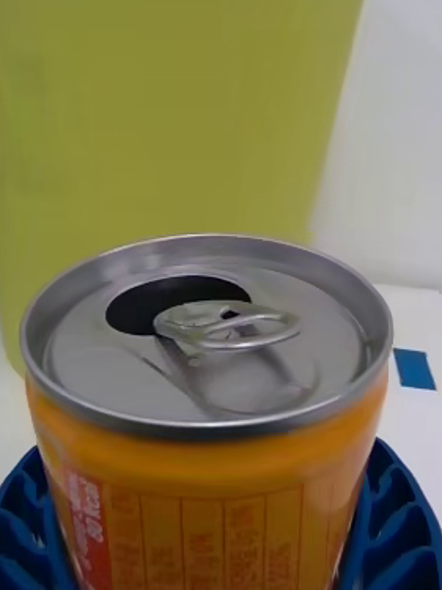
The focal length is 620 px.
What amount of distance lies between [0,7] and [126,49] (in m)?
0.05

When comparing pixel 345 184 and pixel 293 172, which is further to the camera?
pixel 345 184

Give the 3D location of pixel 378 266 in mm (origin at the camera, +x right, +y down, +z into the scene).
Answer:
(113, -21, 446)

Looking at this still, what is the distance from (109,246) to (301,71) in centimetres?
10.6

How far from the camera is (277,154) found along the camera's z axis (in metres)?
0.26

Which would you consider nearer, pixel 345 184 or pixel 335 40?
pixel 335 40

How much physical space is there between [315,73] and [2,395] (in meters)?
0.21

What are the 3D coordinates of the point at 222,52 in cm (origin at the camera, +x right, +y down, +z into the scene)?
(0.1, -8.9, 21.8)

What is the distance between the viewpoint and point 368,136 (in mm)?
400

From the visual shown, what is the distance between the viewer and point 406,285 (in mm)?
450

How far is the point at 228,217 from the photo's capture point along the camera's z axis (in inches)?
10.30

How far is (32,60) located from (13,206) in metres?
0.07

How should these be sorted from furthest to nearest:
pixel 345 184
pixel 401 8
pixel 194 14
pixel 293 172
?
1. pixel 345 184
2. pixel 401 8
3. pixel 293 172
4. pixel 194 14

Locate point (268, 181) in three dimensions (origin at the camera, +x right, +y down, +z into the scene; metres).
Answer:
(0.020, -0.049, 0.262)

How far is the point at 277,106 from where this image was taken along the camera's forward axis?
0.791ft

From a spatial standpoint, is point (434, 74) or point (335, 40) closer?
point (335, 40)

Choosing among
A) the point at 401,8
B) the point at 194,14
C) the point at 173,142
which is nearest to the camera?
the point at 194,14

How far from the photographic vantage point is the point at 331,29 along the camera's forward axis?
0.776ft

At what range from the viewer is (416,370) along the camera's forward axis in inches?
13.97

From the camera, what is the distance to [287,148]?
0.846 feet

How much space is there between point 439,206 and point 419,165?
3.3 centimetres

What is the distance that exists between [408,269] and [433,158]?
8.4cm

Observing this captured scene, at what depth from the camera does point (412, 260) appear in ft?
1.45
